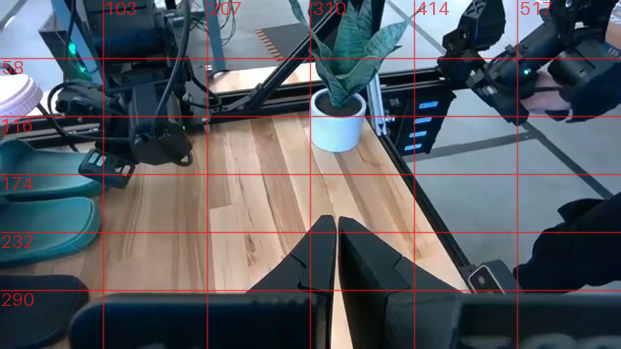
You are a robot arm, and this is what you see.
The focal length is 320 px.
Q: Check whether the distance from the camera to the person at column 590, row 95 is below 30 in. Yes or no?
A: yes
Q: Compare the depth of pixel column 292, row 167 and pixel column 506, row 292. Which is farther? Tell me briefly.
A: That's pixel column 292, row 167.
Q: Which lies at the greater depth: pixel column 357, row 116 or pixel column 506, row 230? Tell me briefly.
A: Pixel column 506, row 230 is further away.
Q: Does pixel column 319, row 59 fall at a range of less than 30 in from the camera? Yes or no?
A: yes
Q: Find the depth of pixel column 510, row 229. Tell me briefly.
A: Around 61.2 in.
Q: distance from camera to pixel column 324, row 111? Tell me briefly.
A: It's roughly 21.8 in from the lens.
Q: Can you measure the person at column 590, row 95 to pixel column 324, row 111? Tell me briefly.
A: roughly 14.6 in
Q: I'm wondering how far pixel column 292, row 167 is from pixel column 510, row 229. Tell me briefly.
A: 57.4 in or so.
